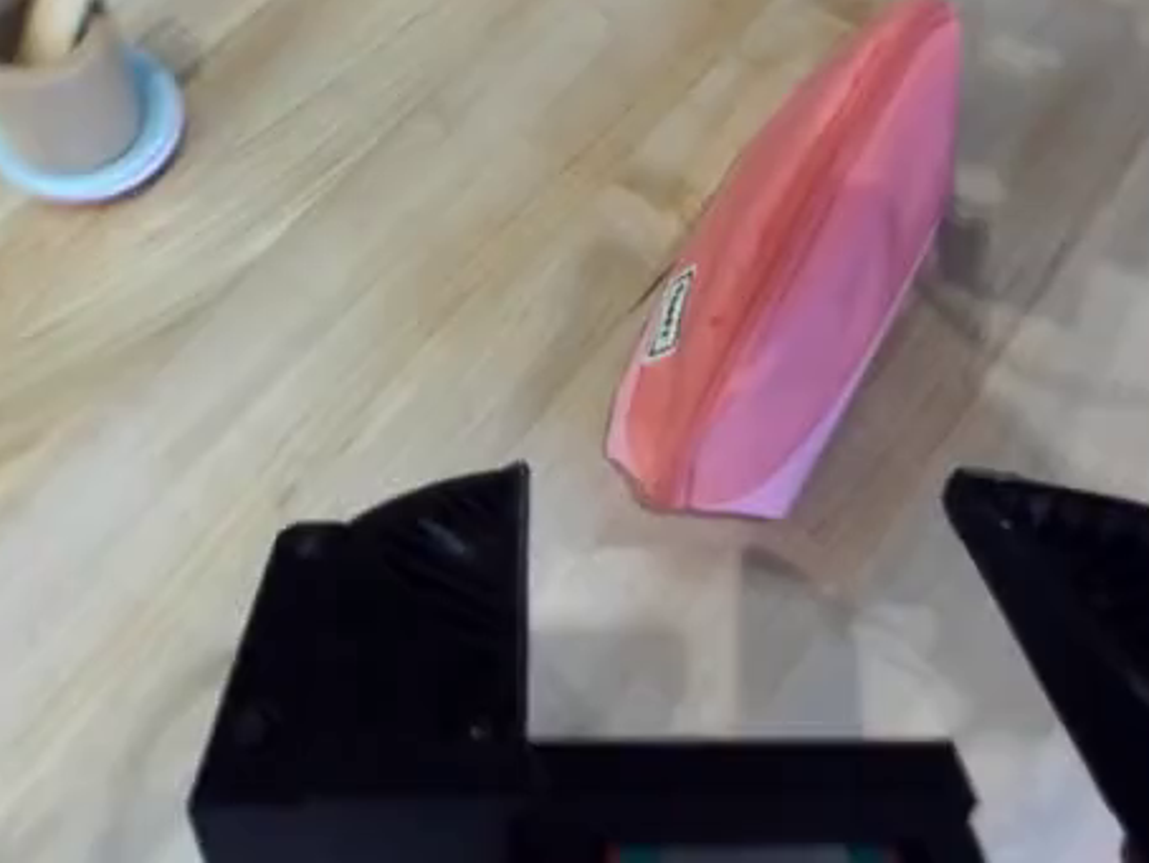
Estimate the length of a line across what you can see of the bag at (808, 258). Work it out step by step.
True size ≈ 7.8 cm
Edge pixels: (708, 205), (896, 305)
Size in the image = √((896 − 708)² + (305 − 205)²) = 213 px
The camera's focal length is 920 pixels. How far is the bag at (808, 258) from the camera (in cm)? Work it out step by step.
Distance from the camera = focal length × true size / size in the image = 920 × 7.8 / 213 = 33.7 cm
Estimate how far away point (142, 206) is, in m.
0.393
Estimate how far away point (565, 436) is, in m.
0.373
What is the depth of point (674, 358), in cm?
32.3
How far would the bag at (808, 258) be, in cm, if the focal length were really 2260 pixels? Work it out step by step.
Distance from the camera = focal length × true size / size in the image = 2260 × 7.8 / 213 = 82.8 cm
